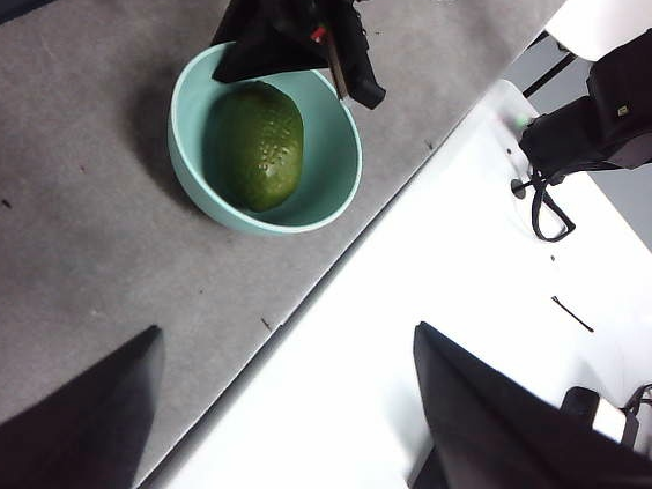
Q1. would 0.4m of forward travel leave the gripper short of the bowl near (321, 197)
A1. No.

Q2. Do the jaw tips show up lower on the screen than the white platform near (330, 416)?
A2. No.

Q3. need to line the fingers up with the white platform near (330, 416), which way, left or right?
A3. Right.

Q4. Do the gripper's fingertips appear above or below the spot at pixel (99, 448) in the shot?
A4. Above.

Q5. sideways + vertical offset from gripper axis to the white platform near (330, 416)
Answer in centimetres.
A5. Right by 2.3cm, down by 16.2cm.

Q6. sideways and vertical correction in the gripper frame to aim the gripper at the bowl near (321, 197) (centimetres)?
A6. Right by 1.8cm, down by 3.4cm.

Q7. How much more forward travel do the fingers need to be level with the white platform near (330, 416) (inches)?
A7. 6.1in.

